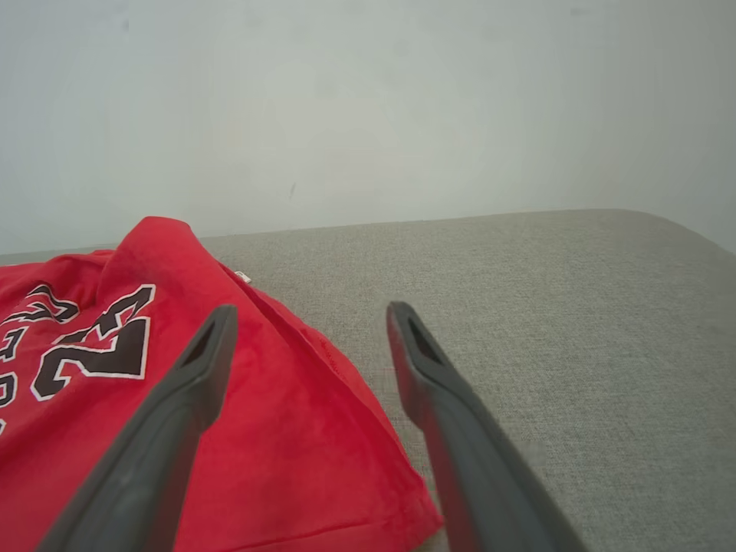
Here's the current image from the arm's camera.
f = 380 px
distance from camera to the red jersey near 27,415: 17.9cm
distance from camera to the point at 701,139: 52.2cm
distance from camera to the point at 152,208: 54.0cm
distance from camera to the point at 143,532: 5.1cm
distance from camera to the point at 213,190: 53.4cm
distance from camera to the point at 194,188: 53.0cm
